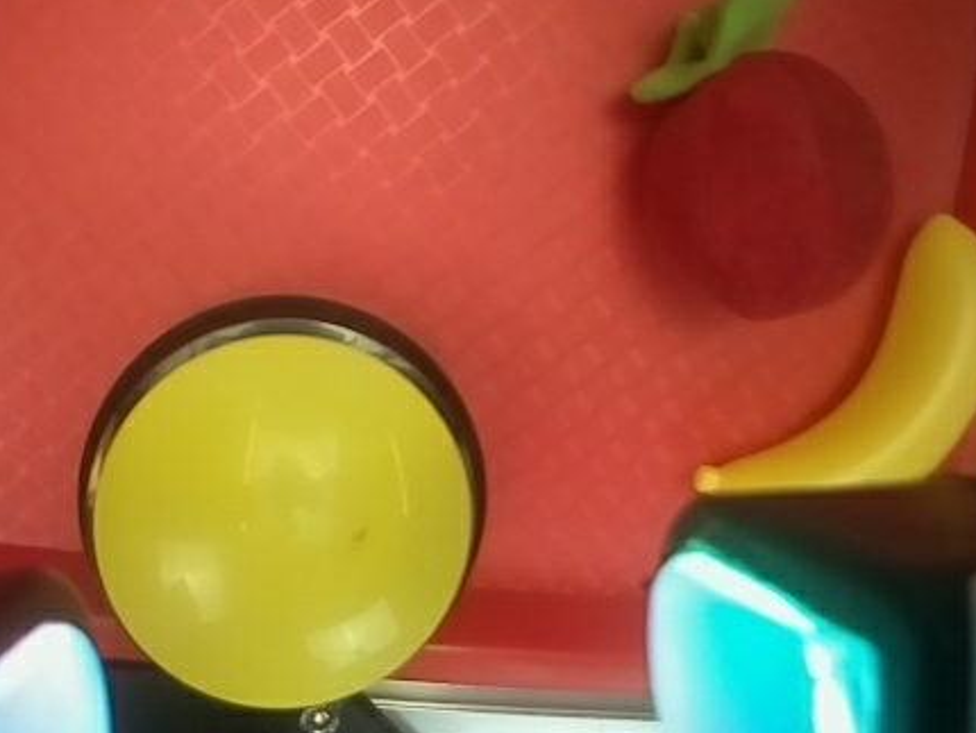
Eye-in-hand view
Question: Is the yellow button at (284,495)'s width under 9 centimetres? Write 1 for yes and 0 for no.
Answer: 1

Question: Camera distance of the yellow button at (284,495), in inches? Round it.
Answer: Roughly 5 inches.

